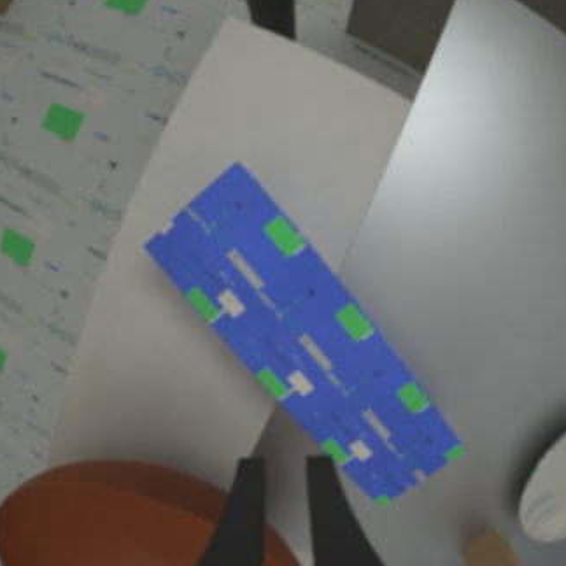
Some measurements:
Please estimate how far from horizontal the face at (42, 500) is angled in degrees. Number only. 55
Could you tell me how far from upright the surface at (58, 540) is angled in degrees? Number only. 40
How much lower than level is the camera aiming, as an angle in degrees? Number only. 79
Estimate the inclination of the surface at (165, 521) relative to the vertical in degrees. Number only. 90
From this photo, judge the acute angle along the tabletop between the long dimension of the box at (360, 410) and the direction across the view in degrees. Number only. 50
